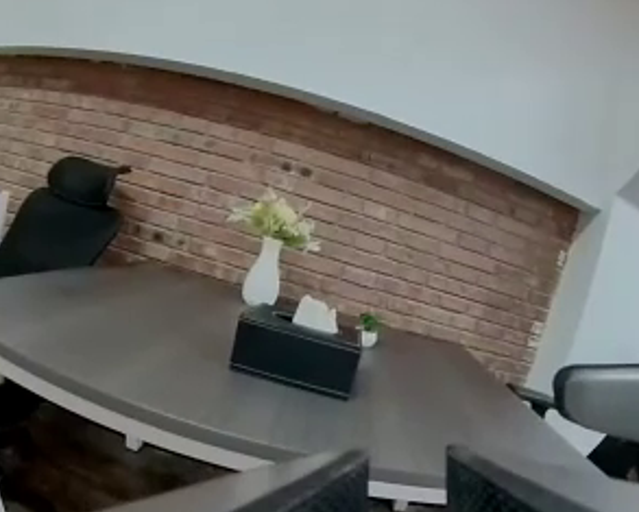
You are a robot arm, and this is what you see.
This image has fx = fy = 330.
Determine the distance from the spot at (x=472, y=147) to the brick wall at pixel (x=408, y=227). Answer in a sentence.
The estimated distance from the brick wall at pixel (x=408, y=227) to the spot at (x=472, y=147) is 35.0 cm.
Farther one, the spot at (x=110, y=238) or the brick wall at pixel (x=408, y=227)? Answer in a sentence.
Looking at the spot at (x=110, y=238) and the brick wall at pixel (x=408, y=227), the one further back is the brick wall at pixel (x=408, y=227).
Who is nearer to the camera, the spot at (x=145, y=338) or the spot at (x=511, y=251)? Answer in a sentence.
Comparing the spot at (x=145, y=338) with the spot at (x=511, y=251), the nearer to the camera is the spot at (x=145, y=338).
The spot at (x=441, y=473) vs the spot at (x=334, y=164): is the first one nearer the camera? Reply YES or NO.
YES
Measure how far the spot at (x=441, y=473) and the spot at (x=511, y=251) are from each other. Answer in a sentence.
The straight-line distance between the spot at (x=441, y=473) and the spot at (x=511, y=251) is 98.3 cm.
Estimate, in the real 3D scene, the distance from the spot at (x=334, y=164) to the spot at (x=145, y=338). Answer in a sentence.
A straight line from the spot at (x=334, y=164) to the spot at (x=145, y=338) would be 82.0 cm long.
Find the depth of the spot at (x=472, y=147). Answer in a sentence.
In this image, the depth of the spot at (x=472, y=147) is roughly 97.2 cm.
